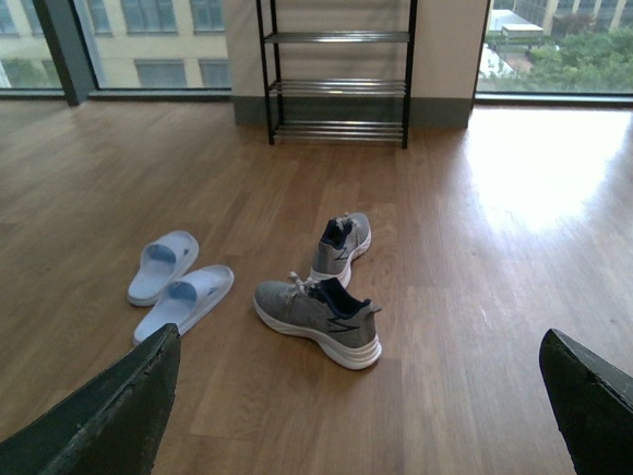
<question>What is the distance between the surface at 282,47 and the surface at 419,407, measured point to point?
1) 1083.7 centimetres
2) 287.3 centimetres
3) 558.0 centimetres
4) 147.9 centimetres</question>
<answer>4</answer>
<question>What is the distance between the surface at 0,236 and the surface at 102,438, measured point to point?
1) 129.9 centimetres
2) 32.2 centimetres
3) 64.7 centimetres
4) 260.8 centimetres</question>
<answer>1</answer>
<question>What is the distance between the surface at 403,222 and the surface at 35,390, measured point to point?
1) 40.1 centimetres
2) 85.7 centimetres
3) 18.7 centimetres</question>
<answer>2</answer>
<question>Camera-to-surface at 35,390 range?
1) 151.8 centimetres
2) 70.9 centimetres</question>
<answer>2</answer>
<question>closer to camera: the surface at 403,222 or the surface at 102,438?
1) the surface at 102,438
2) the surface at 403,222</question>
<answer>1</answer>
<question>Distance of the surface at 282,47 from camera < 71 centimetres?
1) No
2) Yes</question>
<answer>1</answer>
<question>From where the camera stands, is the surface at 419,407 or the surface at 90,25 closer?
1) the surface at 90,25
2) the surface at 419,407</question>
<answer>2</answer>
